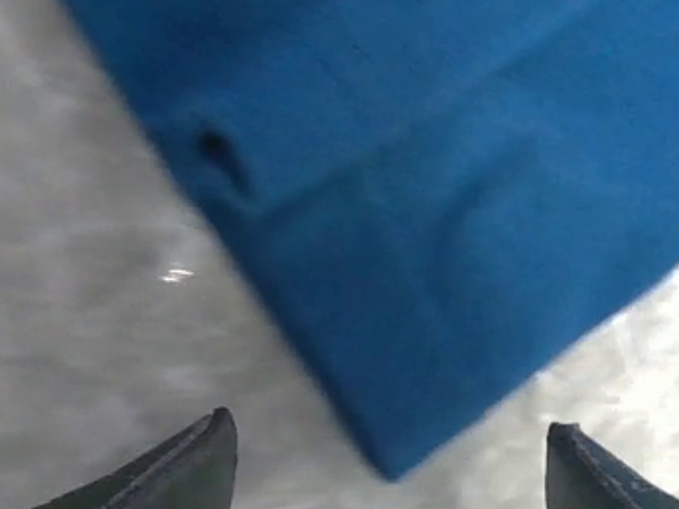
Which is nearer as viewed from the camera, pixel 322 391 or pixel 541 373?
pixel 322 391

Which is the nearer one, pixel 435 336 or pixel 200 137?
pixel 200 137

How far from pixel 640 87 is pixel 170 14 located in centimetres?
10.2

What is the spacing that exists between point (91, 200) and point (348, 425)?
0.069m

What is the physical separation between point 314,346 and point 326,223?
0.082ft

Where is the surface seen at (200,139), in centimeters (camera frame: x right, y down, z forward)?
(-2.3, -1.9, 13.7)

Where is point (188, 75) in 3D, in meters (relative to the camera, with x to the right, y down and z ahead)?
(-0.025, -0.029, 0.136)

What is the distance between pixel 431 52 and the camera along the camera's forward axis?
145mm

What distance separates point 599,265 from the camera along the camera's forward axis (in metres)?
0.179

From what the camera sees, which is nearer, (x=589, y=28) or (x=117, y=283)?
(x=117, y=283)

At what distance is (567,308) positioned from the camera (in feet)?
0.587

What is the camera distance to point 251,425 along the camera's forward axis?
0.516 feet

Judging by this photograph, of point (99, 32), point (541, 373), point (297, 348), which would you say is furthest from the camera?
point (541, 373)

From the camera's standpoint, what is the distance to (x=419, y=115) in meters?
0.148

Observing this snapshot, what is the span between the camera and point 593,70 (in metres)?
0.165

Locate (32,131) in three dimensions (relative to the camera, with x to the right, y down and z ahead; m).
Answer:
(-0.049, -0.019, 0.132)

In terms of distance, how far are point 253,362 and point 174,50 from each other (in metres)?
0.059

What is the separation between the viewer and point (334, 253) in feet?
0.506

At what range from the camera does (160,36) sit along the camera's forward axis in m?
0.133

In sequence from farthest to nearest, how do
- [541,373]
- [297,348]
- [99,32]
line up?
[541,373], [297,348], [99,32]

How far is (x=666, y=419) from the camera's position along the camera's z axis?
0.669ft

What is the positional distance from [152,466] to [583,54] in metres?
0.118

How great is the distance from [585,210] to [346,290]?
0.060m
